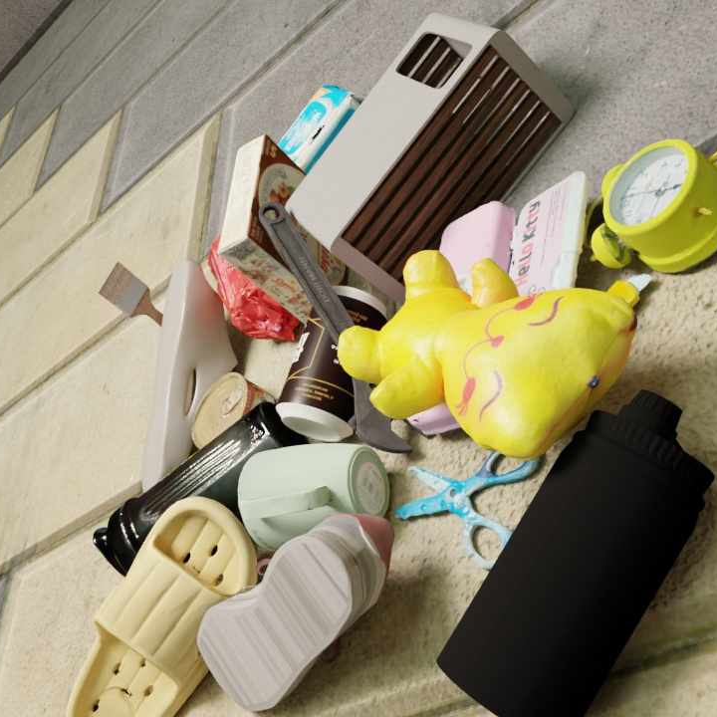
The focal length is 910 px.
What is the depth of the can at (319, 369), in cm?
82.3
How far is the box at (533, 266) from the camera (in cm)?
71.3
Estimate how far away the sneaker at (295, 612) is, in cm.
70.5
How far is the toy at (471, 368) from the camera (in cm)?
61.1
